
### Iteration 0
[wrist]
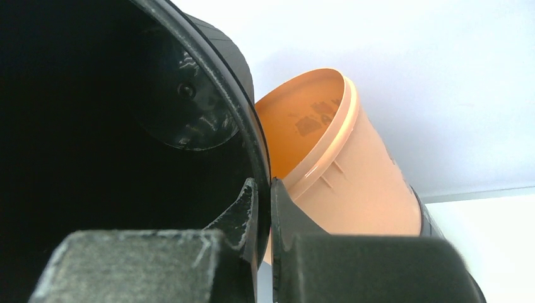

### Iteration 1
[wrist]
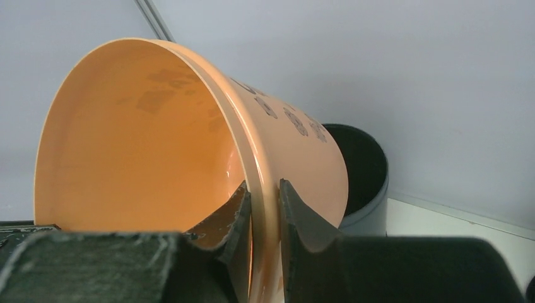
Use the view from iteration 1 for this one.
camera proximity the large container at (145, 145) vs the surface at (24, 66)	the large container at (145, 145)
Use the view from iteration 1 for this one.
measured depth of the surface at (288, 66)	59 cm
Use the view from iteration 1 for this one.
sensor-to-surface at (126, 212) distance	26 cm
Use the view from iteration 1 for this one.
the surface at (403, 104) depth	50 cm
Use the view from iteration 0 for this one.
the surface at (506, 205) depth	53 cm
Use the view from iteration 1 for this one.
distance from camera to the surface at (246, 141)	13 cm
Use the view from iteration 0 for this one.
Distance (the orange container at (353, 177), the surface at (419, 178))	43 cm
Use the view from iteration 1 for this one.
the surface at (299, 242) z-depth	7 cm
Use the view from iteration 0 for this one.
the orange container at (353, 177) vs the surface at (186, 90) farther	the orange container at (353, 177)
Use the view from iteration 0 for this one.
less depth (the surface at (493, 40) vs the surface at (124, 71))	the surface at (124, 71)
